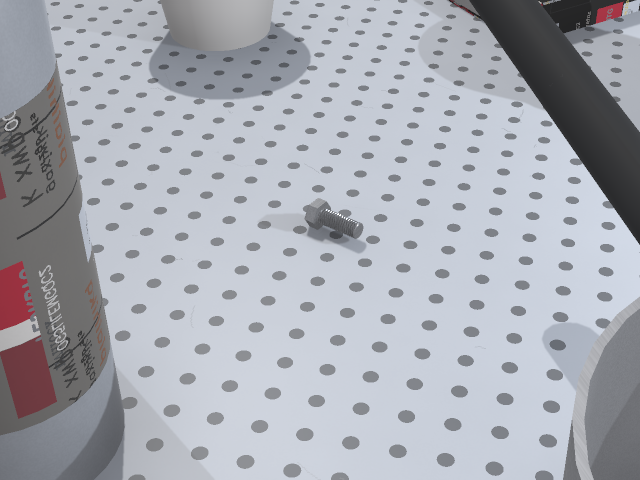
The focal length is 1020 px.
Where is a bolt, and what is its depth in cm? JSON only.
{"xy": [331, 219], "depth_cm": 47.5}
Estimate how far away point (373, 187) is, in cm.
51.0
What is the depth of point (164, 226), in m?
0.49
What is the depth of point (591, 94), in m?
0.36
